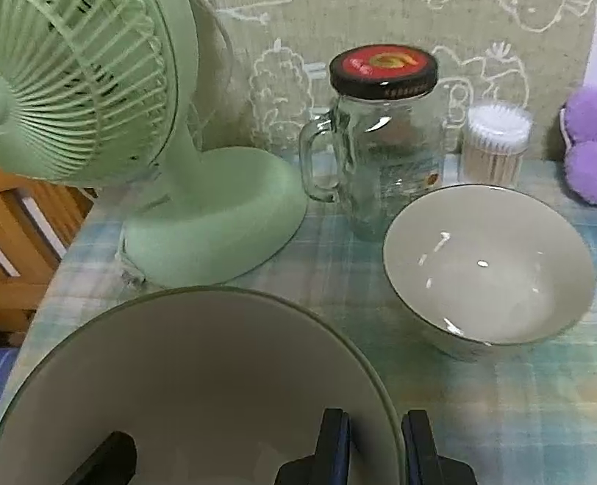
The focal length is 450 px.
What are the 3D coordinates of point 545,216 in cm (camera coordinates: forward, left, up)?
(26.3, -15.8, 2.1)

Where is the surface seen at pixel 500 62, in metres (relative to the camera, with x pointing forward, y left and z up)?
(0.363, -0.175, 0.171)

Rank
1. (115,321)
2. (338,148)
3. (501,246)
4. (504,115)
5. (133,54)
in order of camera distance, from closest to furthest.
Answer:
(115,321) < (133,54) < (501,246) < (338,148) < (504,115)

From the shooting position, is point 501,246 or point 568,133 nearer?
point 501,246

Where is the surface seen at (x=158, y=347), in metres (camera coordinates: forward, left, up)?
(0.143, 0.047, -0.033)

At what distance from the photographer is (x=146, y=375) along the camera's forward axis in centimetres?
14.5

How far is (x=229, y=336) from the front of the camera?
0.460ft

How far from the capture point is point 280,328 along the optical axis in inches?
5.17

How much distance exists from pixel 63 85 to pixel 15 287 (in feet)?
2.21

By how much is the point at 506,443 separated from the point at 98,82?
29.6 cm

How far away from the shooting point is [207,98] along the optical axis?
17.32 inches

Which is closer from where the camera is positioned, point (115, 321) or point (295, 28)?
point (115, 321)

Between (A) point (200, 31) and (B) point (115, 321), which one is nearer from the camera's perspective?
(B) point (115, 321)

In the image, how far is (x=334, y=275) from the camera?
343mm

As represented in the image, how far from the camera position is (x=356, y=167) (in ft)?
1.02

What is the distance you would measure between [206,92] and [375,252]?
23.8cm

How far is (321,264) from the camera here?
1.159 ft

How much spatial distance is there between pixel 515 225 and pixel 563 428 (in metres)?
0.14

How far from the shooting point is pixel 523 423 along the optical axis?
0.766 feet

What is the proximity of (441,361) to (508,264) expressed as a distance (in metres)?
0.08

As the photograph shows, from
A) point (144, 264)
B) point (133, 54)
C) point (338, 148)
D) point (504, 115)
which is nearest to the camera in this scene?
point (133, 54)

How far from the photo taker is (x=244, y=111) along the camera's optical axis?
448mm

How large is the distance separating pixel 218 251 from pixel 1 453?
0.854 ft
